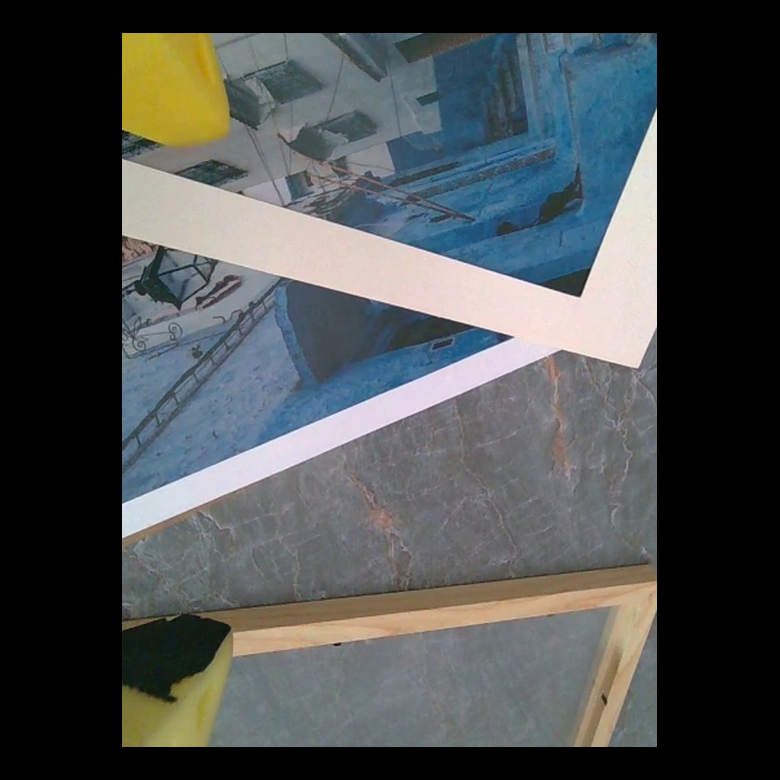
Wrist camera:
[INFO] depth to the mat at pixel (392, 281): 21 cm
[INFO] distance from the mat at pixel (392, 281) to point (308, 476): 10 cm
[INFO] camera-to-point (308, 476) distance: 23 cm
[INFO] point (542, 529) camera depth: 29 cm
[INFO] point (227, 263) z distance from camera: 19 cm
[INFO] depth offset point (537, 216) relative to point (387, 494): -4 cm
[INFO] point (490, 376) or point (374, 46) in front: Point (374, 46)
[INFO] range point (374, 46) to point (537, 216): 9 cm
